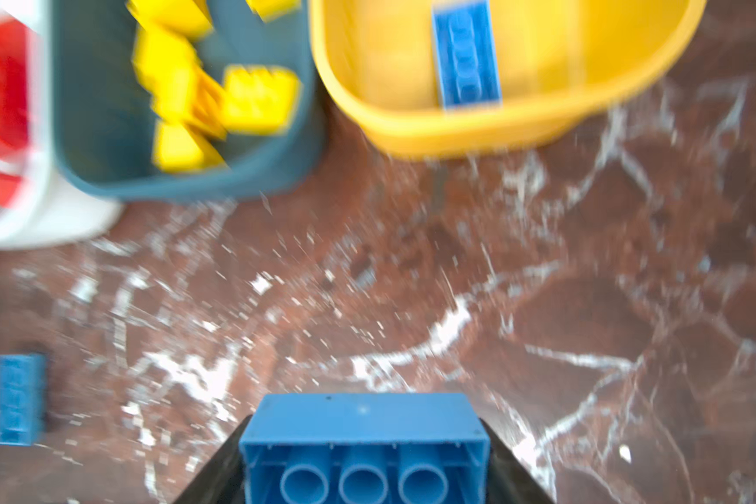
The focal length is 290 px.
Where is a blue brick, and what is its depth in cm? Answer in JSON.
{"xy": [18, 377], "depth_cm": 23.3}
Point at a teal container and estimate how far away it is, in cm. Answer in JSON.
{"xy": [105, 118], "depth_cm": 19.8}
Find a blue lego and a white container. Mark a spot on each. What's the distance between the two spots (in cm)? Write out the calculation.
Blue lego: pixel (464, 44), depth ≈ 17.1 cm
White container: pixel (53, 214), depth ≈ 18.9 cm
Gap in the image plane ≈ 27.4 cm
Depth gap = 18.9 - 17.1 = 1.8 cm
Distance = sqrt(gap in the image plane^2 + depth gap^2) = sqrt(27.4^2 + 1.8^2) = 27.5 cm
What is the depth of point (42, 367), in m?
0.240
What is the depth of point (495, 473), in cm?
7.1
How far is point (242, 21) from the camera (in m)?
0.225
